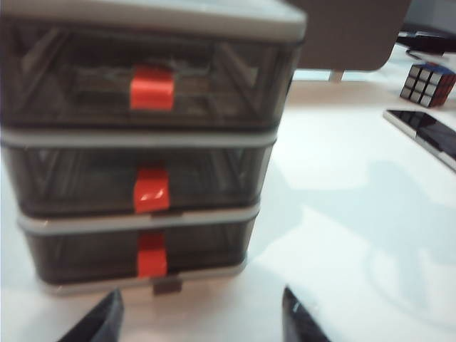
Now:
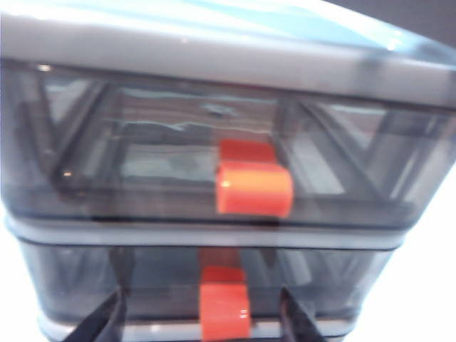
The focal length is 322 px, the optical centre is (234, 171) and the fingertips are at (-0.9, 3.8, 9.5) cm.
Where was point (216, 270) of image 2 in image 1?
[146, 172]
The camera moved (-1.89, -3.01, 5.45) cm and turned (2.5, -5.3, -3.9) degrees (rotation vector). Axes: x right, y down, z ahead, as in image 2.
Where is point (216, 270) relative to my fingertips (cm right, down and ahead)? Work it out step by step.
In image 1: (146, 172)
Lens distortion: small
Corrected for the turn = (146, 172) rotated by (-2.5, 5.3, 3.9) degrees = (177, 181)
Shift in y = 181 - 270 = -89 px
Pixels from centre = 181 - 171 = 10 px
Depth = (focal length * move down - pixels from centre * move ahead) / shift = (322 * (-3.01) - 10 * 5.45) / (-89) = (-969.22 - 54.5) / (-89) = -1023.72 / (-89) = 11.5 cm
Right of the camera = (x - centre x) * depth / focal length = (216 - 234) * 11.5 / 322 = -0.6 cm
Down from the camera = (y - centre y) * depth / focal length = (270 - 171) * 11.5 / 322 = 3.5 cm
From the fingertips = (right, down, depth) - fingertips = (-0.6, 3.5, 11.5) - (-0.9, 3.8, 9.5) = (0.3, -0.3, 2.0) cm
Between the fingers? no
